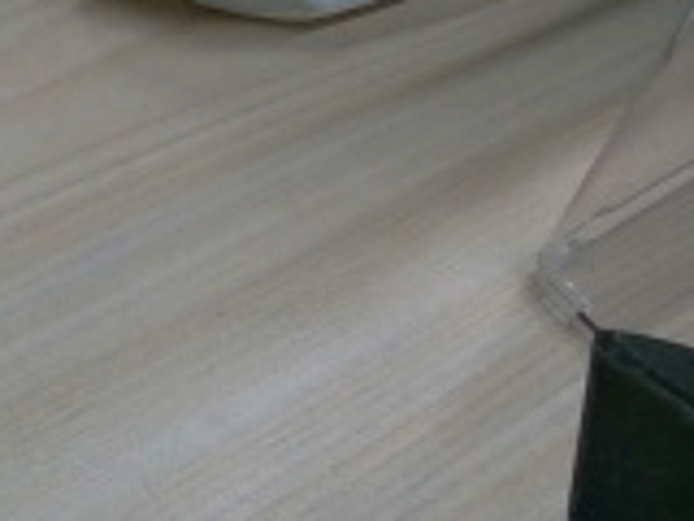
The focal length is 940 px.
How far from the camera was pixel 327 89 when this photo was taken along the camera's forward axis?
21.3cm

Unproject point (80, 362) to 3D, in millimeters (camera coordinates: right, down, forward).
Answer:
(-46, 17, 156)

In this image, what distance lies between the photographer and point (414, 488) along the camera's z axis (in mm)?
156

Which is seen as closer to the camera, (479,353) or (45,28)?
(479,353)

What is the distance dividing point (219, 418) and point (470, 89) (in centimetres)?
10.4

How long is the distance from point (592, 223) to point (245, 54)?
86mm

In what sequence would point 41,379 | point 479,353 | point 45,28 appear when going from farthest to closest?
point 45,28, point 479,353, point 41,379

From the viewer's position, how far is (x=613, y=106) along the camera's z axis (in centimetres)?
22.8

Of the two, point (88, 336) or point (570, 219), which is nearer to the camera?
point (88, 336)

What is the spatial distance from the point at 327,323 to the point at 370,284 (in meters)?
0.013

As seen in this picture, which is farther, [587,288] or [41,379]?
[587,288]

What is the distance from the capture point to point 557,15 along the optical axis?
0.247m

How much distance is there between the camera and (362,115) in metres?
0.210

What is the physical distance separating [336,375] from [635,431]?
0.081m

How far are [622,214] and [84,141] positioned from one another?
0.334 ft

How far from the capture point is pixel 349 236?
7.38 inches

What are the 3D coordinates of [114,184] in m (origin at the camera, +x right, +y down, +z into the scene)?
(-0.046, -0.015, 0.183)

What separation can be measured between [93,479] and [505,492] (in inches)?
2.65

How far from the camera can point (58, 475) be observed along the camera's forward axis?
0.468ft

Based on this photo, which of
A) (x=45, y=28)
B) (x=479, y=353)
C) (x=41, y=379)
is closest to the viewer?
(x=41, y=379)

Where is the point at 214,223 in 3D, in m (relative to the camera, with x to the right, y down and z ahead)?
(-0.026, -0.007, 0.182)

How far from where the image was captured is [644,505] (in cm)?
8.9

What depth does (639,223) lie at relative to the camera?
0.168 meters
